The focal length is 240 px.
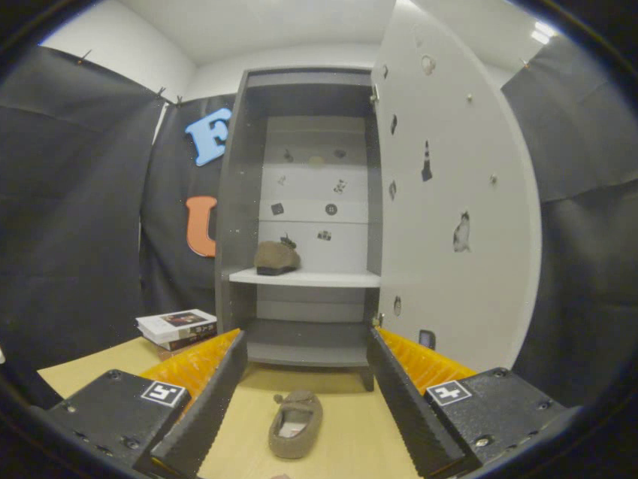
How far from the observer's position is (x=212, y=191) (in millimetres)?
978

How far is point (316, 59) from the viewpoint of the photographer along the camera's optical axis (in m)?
1.374

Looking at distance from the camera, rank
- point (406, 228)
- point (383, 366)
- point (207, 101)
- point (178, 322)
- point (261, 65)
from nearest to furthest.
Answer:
point (383, 366) → point (406, 228) → point (178, 322) → point (207, 101) → point (261, 65)

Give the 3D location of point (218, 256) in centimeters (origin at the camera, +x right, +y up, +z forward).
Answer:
(-21.2, -4.1, 48.1)

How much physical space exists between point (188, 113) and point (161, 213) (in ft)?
2.266

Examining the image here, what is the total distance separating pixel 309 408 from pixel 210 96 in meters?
1.601

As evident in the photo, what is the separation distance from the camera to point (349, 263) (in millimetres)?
743

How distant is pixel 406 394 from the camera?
3.05 inches

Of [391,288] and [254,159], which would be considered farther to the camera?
[254,159]

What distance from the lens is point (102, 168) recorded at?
0.684m

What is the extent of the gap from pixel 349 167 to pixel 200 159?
73.3 cm

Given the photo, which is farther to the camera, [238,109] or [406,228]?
[238,109]

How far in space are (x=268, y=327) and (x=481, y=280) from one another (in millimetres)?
591

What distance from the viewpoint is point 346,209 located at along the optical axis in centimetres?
75.3

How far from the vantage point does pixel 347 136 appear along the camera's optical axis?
2.513ft

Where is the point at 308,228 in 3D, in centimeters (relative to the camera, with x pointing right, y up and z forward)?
(-3.2, 4.0, 75.3)

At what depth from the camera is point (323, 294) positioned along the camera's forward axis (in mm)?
704

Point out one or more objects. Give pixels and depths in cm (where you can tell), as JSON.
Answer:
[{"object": "white shelf", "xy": [325, 277]}, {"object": "pale wooden floor", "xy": [355, 453]}, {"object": "shoe cabinet", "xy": [235, 212], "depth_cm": 55.2}]
